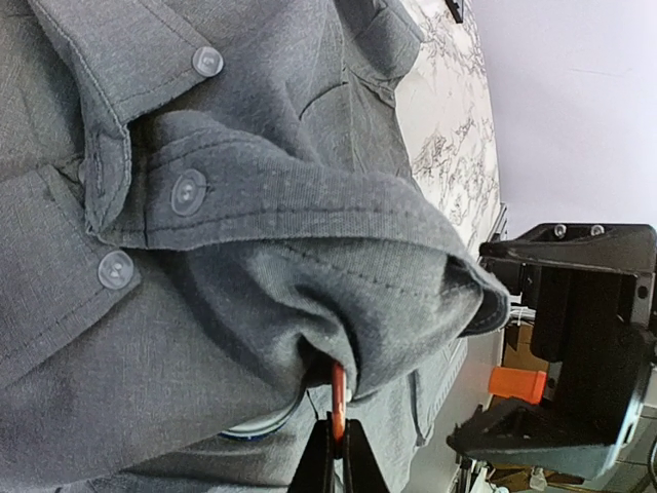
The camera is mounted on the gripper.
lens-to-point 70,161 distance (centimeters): 8.8
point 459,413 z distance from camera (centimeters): 55.4
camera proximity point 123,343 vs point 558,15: point 123,343
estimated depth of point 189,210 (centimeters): 8.3
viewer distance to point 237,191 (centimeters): 7.7
